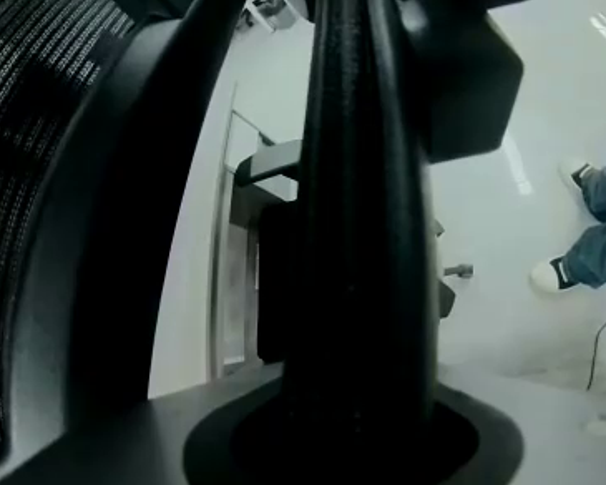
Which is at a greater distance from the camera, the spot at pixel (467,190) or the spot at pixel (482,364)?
The spot at pixel (467,190)
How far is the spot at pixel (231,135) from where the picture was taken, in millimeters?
753 mm
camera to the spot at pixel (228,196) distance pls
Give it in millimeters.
724 mm
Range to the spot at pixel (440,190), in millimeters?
967 mm
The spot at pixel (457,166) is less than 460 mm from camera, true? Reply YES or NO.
NO
